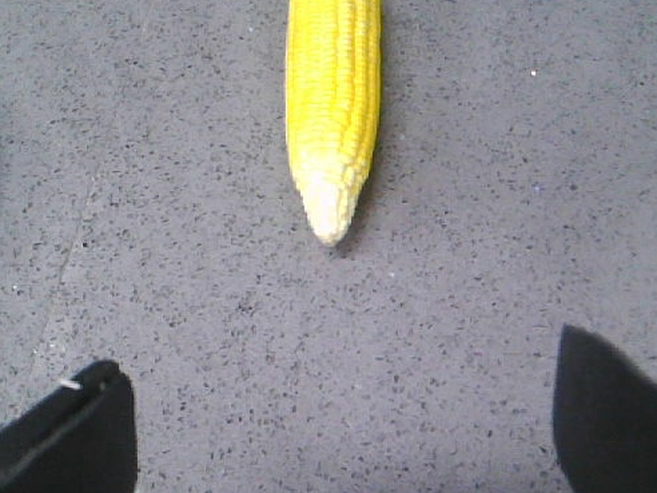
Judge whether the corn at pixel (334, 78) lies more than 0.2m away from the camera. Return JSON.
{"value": true}
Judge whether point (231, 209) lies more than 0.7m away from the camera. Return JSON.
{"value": false}
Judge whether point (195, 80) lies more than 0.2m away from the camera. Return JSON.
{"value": true}
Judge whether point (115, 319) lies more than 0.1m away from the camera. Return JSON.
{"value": true}
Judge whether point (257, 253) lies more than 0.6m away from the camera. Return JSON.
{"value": false}
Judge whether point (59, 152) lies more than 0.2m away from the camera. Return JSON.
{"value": true}
